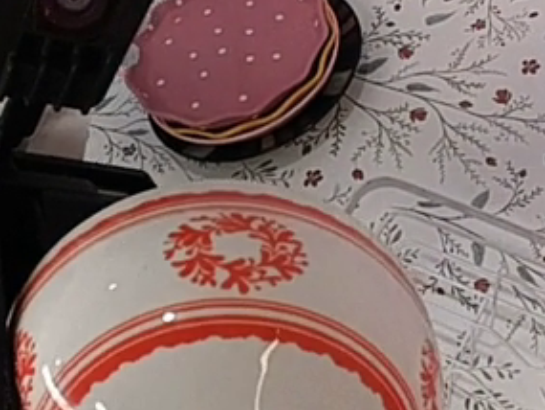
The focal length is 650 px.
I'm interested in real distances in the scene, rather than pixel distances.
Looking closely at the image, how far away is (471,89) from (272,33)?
0.188 metres

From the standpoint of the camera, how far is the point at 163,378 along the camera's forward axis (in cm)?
10.9

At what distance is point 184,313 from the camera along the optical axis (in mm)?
115

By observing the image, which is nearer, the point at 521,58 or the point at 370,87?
the point at 521,58

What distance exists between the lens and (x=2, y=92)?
14.9 centimetres

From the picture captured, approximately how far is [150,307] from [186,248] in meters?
0.015

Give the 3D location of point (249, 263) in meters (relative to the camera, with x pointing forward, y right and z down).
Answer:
(0.124, -0.004, 0.011)

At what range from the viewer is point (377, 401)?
11.7 cm

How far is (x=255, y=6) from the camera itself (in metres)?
0.613

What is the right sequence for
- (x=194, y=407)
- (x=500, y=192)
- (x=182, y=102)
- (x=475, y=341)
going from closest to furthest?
1. (x=194, y=407)
2. (x=475, y=341)
3. (x=500, y=192)
4. (x=182, y=102)

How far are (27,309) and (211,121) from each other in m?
0.424

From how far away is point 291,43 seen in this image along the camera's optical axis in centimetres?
57.6

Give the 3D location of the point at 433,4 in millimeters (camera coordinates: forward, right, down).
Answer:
(597, 156, -192)

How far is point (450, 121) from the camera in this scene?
527 mm

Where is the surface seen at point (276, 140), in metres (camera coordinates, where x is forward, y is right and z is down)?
(0.555, 0.003, -0.055)

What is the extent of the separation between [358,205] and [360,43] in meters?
0.154

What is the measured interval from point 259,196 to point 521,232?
0.368 metres

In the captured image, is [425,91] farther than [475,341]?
Yes

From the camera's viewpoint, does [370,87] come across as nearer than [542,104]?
No

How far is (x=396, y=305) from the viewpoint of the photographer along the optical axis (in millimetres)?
134

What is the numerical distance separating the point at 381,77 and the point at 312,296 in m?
0.483

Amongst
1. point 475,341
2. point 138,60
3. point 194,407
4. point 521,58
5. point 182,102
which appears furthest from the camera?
point 138,60

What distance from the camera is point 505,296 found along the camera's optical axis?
0.440 metres
